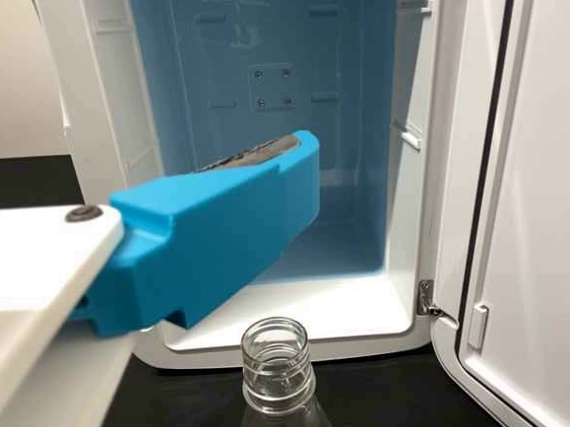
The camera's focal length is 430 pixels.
Depth reading at point x=80, y=53?
Looking through the camera, point x=80, y=53 is about 25.8 cm away.
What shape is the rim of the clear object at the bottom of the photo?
Round
Is it point x=213, y=410 or point x=80, y=125 that's closer to the camera?
The nearer to the camera, of point x=213, y=410 and point x=80, y=125, is point x=80, y=125.
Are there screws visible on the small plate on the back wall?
Yes, there are.
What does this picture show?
A blue-tipped gripper is held above a clear glass bottle in front of an open, empty white mini fridge with a bluish interior.
From where this photo was taken, how far away is the open door at x=561, y=229?
The open door at x=561, y=229 is at a depth of 22.1 cm.
